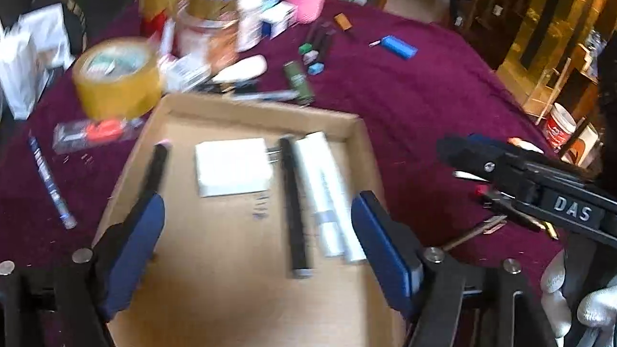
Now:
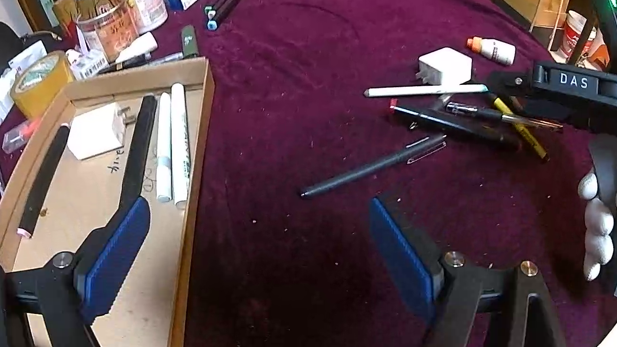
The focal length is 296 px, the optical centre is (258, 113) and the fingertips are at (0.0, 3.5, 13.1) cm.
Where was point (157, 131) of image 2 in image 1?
[304, 181]
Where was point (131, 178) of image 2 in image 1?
[293, 232]
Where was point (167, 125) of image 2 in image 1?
[319, 177]
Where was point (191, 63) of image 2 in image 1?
[344, 118]
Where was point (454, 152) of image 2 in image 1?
[511, 229]
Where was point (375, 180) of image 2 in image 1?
[469, 244]
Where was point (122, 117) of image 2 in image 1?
[267, 158]
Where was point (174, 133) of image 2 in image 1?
[331, 188]
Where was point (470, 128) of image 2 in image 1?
[521, 214]
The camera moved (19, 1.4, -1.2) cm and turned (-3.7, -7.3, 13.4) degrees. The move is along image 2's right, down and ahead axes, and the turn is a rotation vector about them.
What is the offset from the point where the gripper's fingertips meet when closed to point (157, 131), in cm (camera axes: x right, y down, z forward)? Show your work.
Same point in image 1: (304, 181)
Lens distortion: small
Without the rotation = (304, 181) rotated by (3.7, 7.3, -13.4) degrees = (355, 146)
Shift in x = 355 − 157 = 198 px
Pixels from centre = 355 − 258 = 97 px
Depth = (focal length × move right − pixels from centre × move ahead) / shift = (296 × 19 − 97 × (-1.2)) / 198 = (5624 − (-116.4)) / 198 = 5740.4 / 198 = 29.0 cm
Right of the camera ≈ -10.3 cm
Down from the camera ≈ 1.8 cm
Offset = (right, down, depth) − fingertips = (-10.3, 1.8, 29.0) − (0.0, 3.5, 13.1) = (-10.3, -1.7, 15.9) cm
Between the fingers? no
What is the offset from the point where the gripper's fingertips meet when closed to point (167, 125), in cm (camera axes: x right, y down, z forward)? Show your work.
Same point in image 1: (319, 177)
Lens distortion: small
Without the rotation = (319, 177) rotated by (3.7, 7.3, -13.4) degrees = (370, 139)
Shift in x = 370 − 167 = 203 px
Pixels from centre = 370 − 258 = 112 px
Depth = (focal length × move right − pixels from centre × move ahead) / shift = (296 × 19 − 112 × (-1.2)) / 203 = (5624 − (-134.4)) / 203 = 5758.4 / 203 = 28.4 cm
Right of the camera ≈ -8.9 cm
Down from the camera ≈ 1.2 cm
Offset = (right, down, depth) − fingertips = (-8.9, 1.2, 28.4) − (0.0, 3.5, 13.1) = (-8.9, -2.3, 15.3) cm
Between the fingers? no
